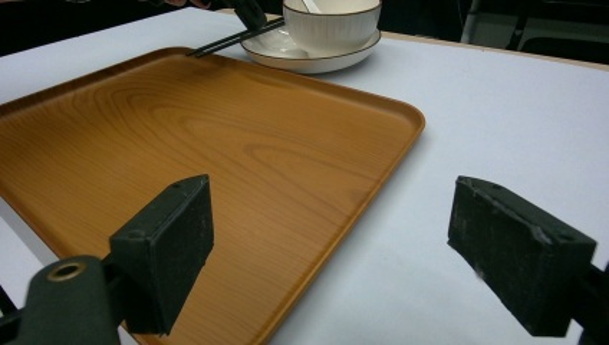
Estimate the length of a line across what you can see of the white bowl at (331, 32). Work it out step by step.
Actual span ≈ 10.1 cm
Edges: (287, 28), (377, 28)
Apparent span = 377 - 287 = 90 px
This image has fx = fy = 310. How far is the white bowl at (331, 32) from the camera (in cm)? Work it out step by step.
Distance from the camera = focal length * actual span / apparent span = 310 * 10.1 / 90 = 34.8 cm
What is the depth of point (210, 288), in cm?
16.7
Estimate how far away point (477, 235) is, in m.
0.09
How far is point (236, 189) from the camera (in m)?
0.23
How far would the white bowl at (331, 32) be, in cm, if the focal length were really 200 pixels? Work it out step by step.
Distance from the camera = focal length * actual span / apparent span = 200 * 10.1 / 90 = 22.4 cm
